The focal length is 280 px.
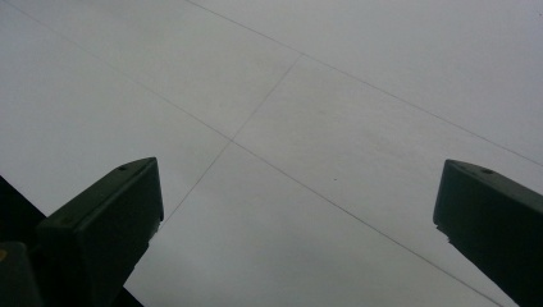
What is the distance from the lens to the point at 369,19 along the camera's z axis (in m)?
0.234

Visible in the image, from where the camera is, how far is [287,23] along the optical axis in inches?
9.36

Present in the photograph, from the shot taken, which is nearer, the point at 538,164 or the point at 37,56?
the point at 538,164

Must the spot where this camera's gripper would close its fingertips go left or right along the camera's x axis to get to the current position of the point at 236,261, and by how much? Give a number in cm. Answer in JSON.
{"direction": "left", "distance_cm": 2.9}

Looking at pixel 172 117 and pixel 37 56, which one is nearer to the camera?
pixel 172 117

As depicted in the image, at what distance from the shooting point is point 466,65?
0.210 metres

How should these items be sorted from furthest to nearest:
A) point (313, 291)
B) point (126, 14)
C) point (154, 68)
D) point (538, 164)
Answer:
point (126, 14) → point (154, 68) → point (538, 164) → point (313, 291)

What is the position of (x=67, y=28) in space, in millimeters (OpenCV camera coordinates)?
(-183, -112, 249)

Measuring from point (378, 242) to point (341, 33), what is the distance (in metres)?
0.165

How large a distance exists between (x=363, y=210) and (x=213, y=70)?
152mm

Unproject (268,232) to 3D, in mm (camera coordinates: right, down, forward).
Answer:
(-2, 48, 170)

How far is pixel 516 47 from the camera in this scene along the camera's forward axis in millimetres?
213

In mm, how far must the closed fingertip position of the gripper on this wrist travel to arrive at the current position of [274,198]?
70

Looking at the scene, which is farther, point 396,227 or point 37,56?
point 37,56

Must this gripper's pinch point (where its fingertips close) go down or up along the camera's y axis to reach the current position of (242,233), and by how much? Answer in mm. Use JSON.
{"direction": "down", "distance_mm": 43}

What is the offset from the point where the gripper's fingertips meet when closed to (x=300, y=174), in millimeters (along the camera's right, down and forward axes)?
(10, 8, 71)

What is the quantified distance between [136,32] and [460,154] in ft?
0.892

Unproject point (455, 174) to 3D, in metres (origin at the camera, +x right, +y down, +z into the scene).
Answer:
(0.055, 0.006, 0.083)

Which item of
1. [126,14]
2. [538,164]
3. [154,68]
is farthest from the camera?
[126,14]

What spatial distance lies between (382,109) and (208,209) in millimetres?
139

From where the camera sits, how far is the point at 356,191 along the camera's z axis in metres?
0.177

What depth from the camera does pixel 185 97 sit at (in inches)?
8.36

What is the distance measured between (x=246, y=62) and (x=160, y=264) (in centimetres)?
15.8

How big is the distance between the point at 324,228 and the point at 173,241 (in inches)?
3.66

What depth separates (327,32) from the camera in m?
0.231

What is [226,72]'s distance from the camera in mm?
220

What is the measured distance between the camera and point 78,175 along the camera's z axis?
0.191 meters
